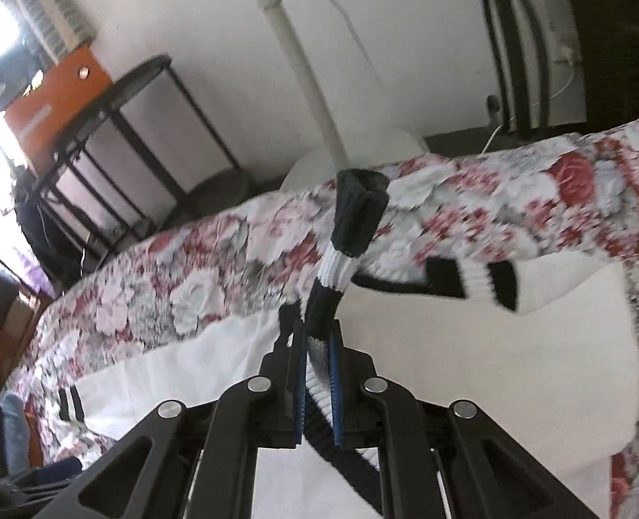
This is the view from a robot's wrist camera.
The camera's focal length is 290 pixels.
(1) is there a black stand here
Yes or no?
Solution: Yes.
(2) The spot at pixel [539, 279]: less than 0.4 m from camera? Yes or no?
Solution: Yes.
